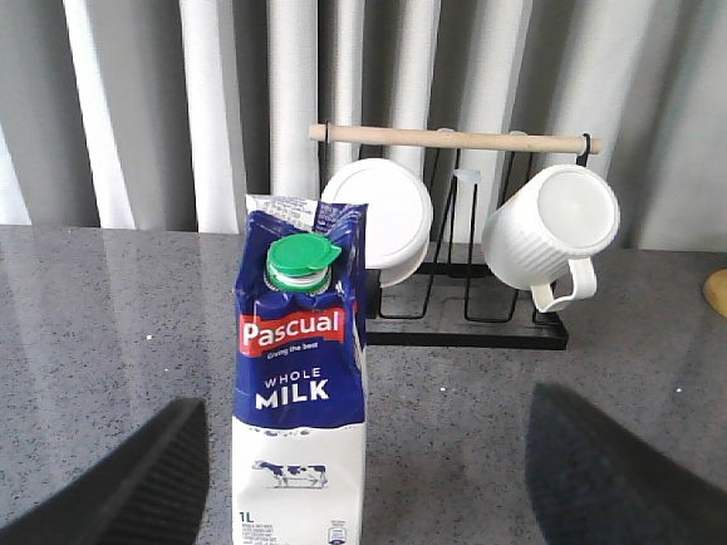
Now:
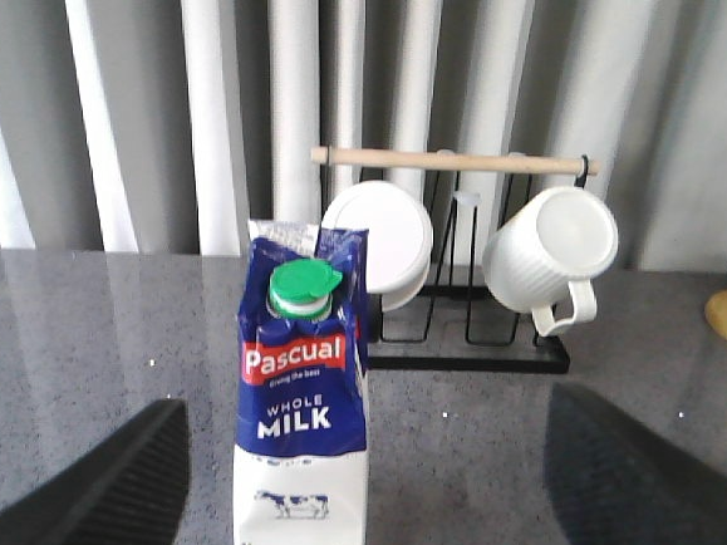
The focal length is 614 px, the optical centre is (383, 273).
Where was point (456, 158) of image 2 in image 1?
[456, 136]
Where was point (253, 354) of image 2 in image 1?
[250, 327]
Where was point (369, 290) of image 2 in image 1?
[368, 266]
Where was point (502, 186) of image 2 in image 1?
[503, 166]
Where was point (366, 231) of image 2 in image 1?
[365, 206]
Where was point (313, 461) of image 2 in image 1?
[311, 432]
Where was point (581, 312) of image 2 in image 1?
[581, 289]
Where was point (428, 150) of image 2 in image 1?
[428, 128]
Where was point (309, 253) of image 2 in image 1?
[307, 227]
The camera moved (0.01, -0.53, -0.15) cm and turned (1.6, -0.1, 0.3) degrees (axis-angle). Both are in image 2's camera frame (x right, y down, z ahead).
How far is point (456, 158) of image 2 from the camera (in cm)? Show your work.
Same point in image 1: (456, 136)
Lens distortion: small
Corrected for the turn = (456, 136) rotated by (-1.6, 0.1, -0.3) degrees = (456, 153)
Shift in y = 153 - 158 = -5 px, too small to triangulate
Estimated depth ≈ 51.8 cm
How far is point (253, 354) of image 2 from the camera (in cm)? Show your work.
Same point in image 1: (250, 327)
Lens distortion: small
Corrected for the turn = (250, 327) rotated by (-1.6, 0.1, -0.3) degrees = (251, 345)
Shift in y = 345 - 354 = -9 px, too small to triangulate
Estimated depth ≈ 28.1 cm
